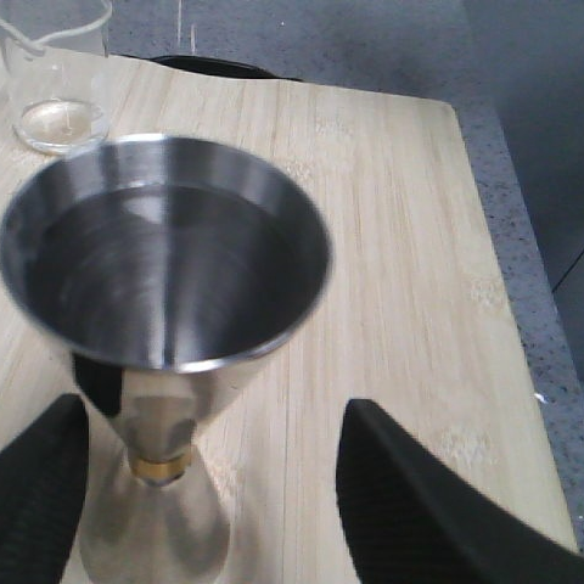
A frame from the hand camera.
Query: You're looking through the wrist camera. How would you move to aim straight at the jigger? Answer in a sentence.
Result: The in-plane displacement between the gripper axis and the jigger amounts to 0.009 m to the left and 0.035 m up.
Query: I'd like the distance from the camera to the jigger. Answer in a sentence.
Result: The camera is separated from the jigger by 0.109 m.
